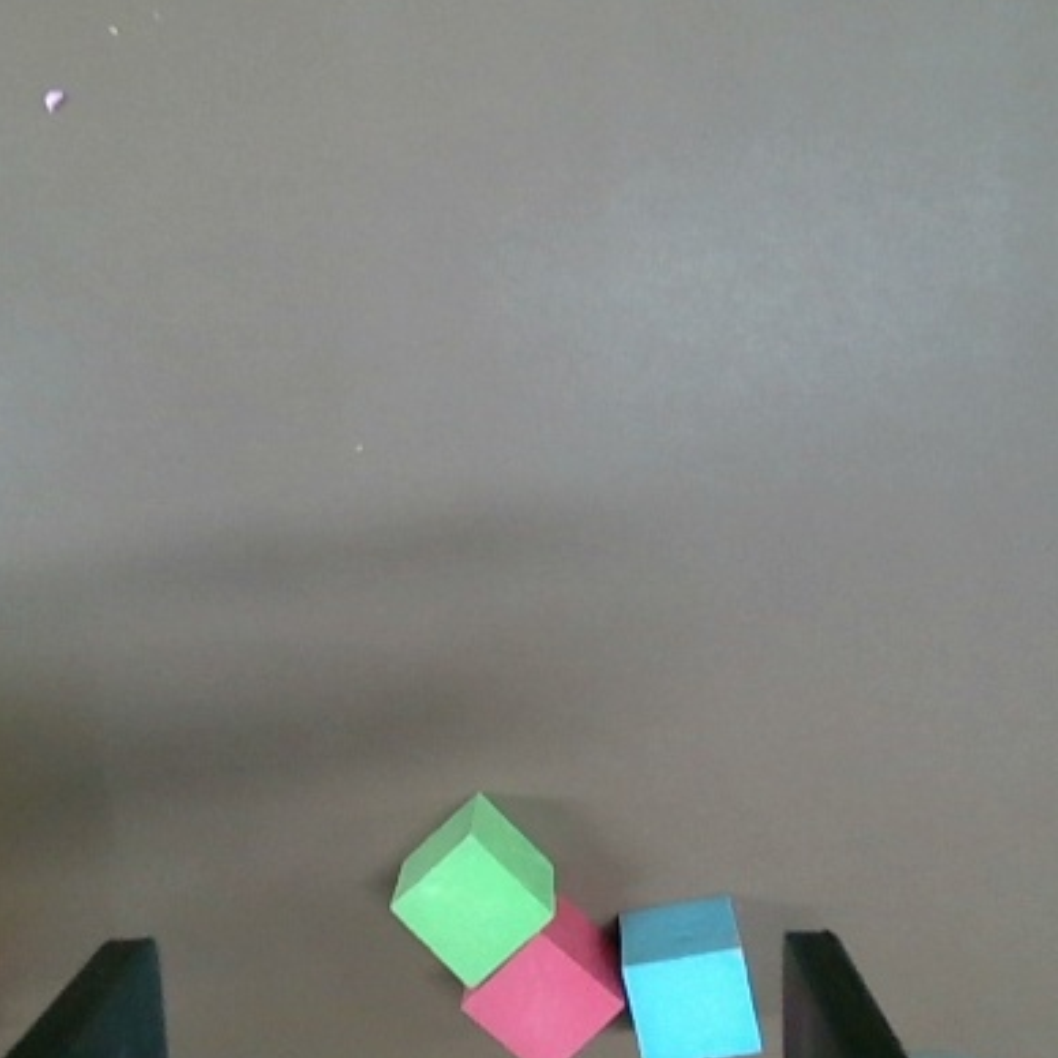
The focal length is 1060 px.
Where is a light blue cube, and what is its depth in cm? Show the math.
Pixel: (688, 980)
Endpoints: (627, 995), (748, 972)
Size in pixels = sqrt((748 - 627)^2 + (995 - 972)^2) = 123 px
Physical size ≈ 6.2 cm
Depth = focal length * physical size / size in pixels = 1060 * 6.2 / 123 = 53.4 cm
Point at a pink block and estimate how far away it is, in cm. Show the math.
Pixel: (554, 993)
Endpoints: (504, 1044), (607, 935)
Size in pixels = sqrt((607 - 504)^2 + (1044 - 935)^2) = 150 px
Physical size ≈ 7.7 cm
Depth = focal length * physical size / size in pixels = 1060 * 7.7 / 150 = 54.4 cm
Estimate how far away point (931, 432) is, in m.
0.539
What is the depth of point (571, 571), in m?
0.556
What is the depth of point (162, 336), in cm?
54.6
